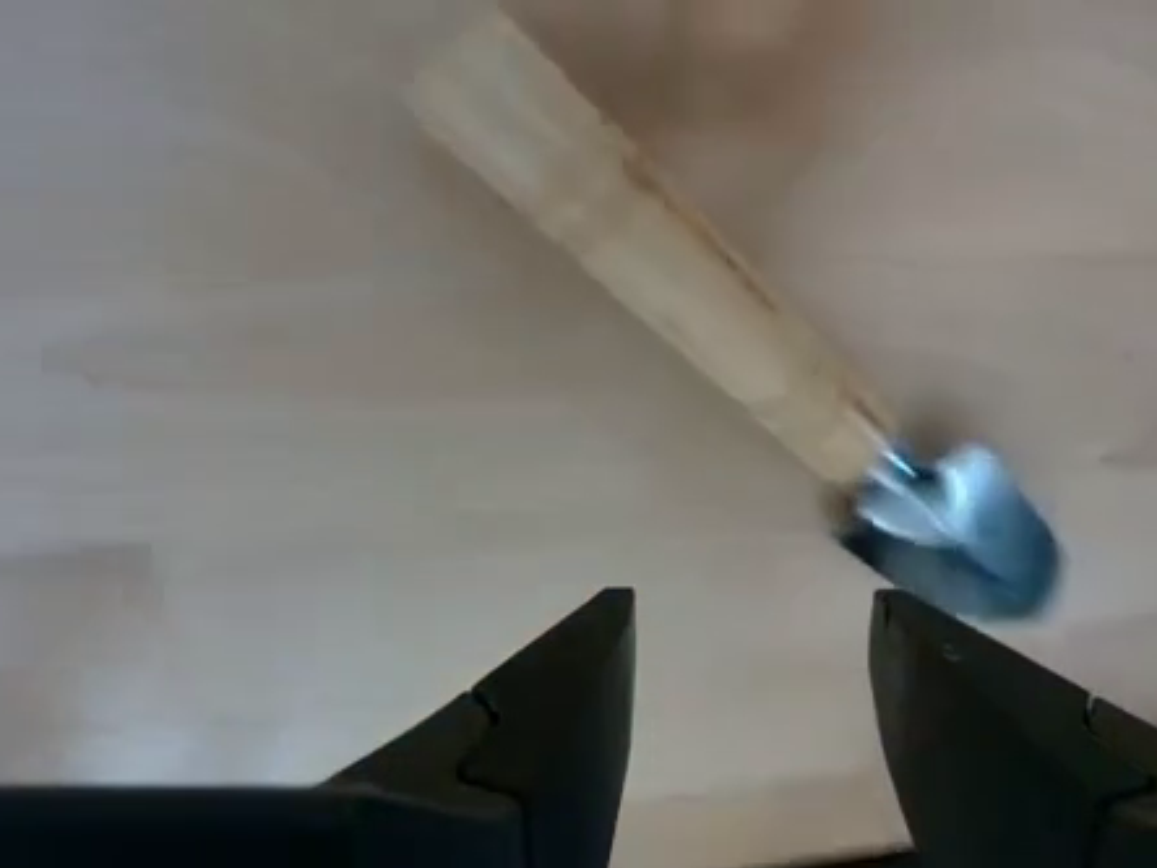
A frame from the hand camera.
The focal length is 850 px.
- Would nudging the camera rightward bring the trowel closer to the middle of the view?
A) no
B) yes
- B) yes
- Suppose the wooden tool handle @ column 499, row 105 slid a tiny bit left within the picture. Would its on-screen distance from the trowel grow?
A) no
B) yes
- B) yes
